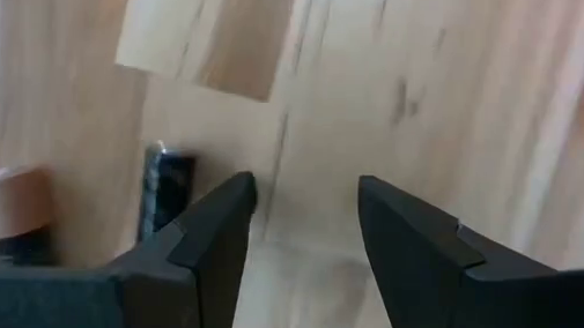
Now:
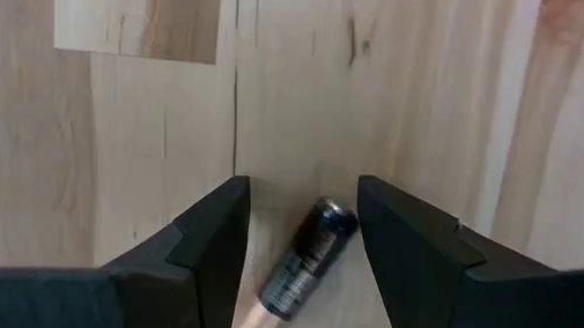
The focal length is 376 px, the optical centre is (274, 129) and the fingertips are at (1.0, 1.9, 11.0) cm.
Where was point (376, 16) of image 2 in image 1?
[426, 83]
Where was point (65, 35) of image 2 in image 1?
[128, 54]
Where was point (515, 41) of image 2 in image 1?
[554, 119]
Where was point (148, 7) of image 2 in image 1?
[212, 42]
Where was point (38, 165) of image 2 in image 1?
[76, 169]
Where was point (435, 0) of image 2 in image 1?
[484, 74]
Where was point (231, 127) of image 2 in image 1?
[274, 155]
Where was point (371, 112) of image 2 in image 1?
[413, 159]
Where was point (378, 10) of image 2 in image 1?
[429, 78]
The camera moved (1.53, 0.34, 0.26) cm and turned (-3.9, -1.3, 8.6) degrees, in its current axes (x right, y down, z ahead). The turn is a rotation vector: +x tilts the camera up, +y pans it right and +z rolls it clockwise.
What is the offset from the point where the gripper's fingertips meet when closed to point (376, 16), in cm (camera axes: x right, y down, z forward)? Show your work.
In image 1: (426, 83)
Lens distortion: small
Without the rotation = (426, 83) rotated by (3.9, 1.3, -8.6) degrees = (427, 33)
Parallax in x = 427 - 376 = 51 px
Pixels from centre = 427 - 274 = 153 px
Depth = (focal length · move right - pixels from centre · move ahead) / parallax = (376 · 1.53 - 153 · 0.26) / 51 = (575.28 - 39.78) / 51 = 535.5 / 51 = 10.5 cm
Right of the camera = (x - centre x) · depth / focal length = (376 - 274) · 10.5 / 376 = 2.8 cm
Down from the camera = (y - centre y) · depth / focal length = (16 - 129) · 10.5 / 376 = -3.2 cm
Offset = (right, down, depth) - fingertips = (2.8, -3.2, 10.5) - (1.0, 1.9, 11.0) = (1.8, -5.1, -0.5) cm
Between the fingers? no
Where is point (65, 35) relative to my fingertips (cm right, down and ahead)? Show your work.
In image 1: (128, 54)
Lens distortion: small
Without the rotation = (128, 54) rotated by (3.9, 1.3, -8.6) degrees = (124, 50)
Parallax in x = 124 - 65 = 59 px
Pixels from centre = 124 - 274 = -150 px
Depth = (focal length · move right - pixels from centre · move ahead) / parallax = (376 · 1.53 - (-150) · 0.26) / 59 = (575.28 - (-39)) / 59 = 614.28 / 59 = 10.4 cm
Right of the camera = (x - centre x) · depth / focal length = (65 - 274) · 10.4 / 376 = -5.8 cm
Down from the camera = (y - centre y) · depth / focal length = (35 - 129) · 10.4 / 376 = -2.6 cm
Offset = (right, down, depth) - fingertips = (-5.8, -2.6, 10.4) - (1.0, 1.9, 11.0) = (-6.8, -4.5, -0.6) cm
Between the fingers? no
